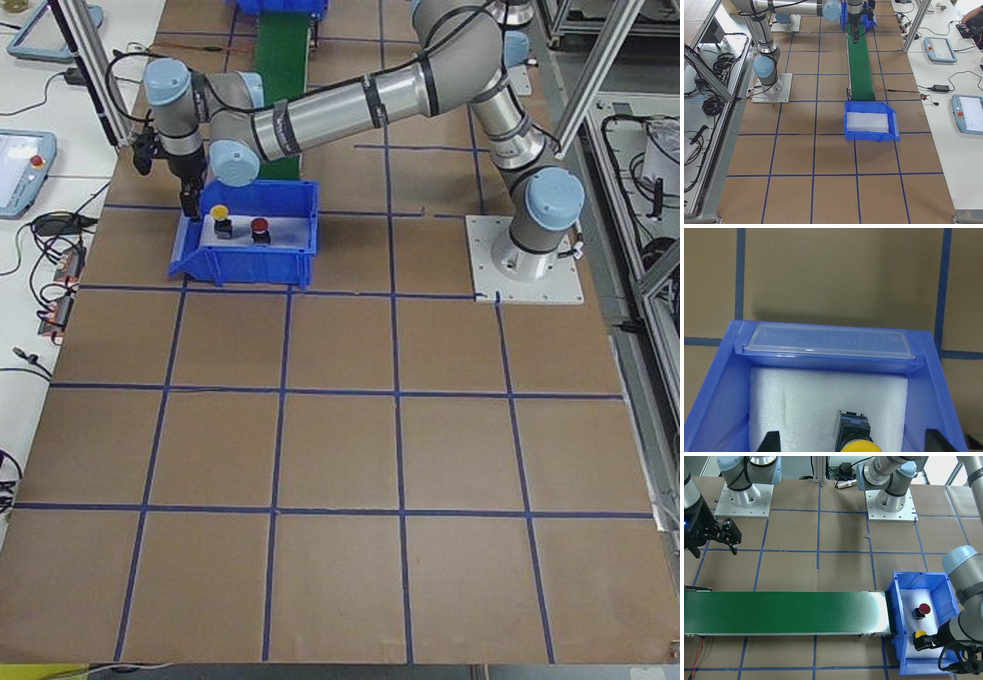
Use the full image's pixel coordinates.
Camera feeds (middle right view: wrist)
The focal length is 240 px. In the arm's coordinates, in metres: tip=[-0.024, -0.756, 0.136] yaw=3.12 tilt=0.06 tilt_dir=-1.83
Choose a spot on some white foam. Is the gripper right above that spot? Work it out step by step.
White foam: at (820, 396)
Going straight down, the gripper lands at: (842, 398)
Error right in the image ≈ -0.024 m
Error up in the image ≈ 0.003 m
Image right, in the arm's axes = (cos(yaw), sin(yaw)) = (cos(3.12), sin(3.12)) = (-1.000, 0.022)
Image up, in the arm's axes = (-sin(yaw), cos(yaw)) = (-0.022, -1.000)
Move = error right × image right + error up × image up = -0.024 × (-1.000, 0.022) + 0.003 × (-0.022, -1.000) = (0.024, -0.004) m
Target = tip + move = (-0.024, -0.756) + (0.024, -0.004) = (0.000, -0.760) m
Distance to move = √(0.024² + (-0.004)²) = 0.024 m
Lined up (within 0.02 m)? 0.024 ≥ 0.02, so no
